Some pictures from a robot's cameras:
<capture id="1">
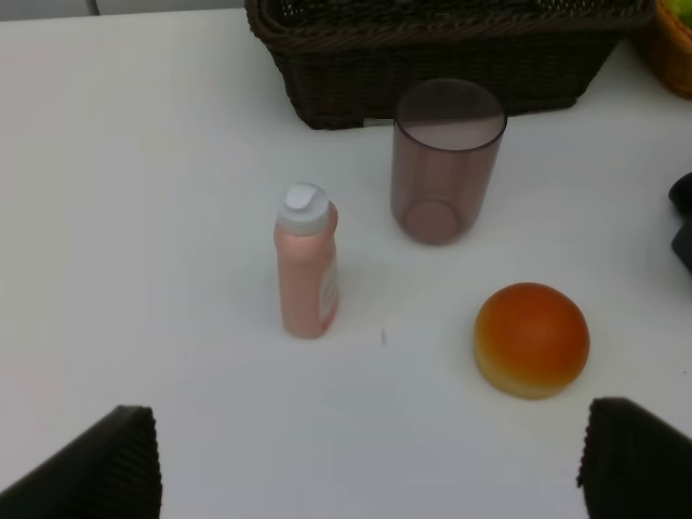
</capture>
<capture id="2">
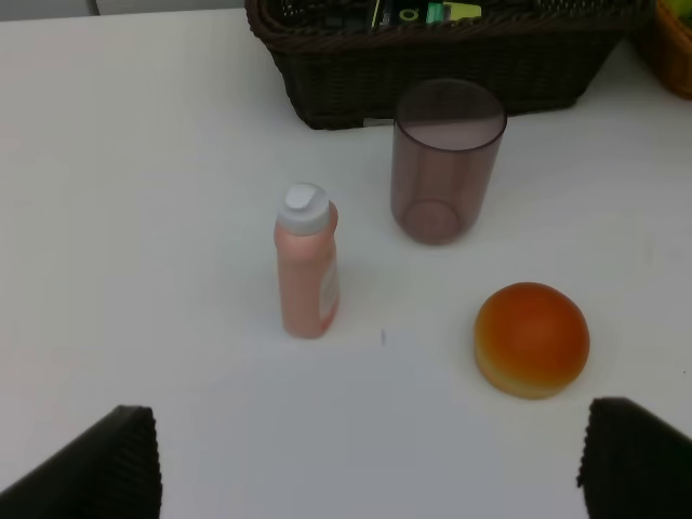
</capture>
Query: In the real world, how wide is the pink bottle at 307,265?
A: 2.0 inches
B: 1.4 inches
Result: B
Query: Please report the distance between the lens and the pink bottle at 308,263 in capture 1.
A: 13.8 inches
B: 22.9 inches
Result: A
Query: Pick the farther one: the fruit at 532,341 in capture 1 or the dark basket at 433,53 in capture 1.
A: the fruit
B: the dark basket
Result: B
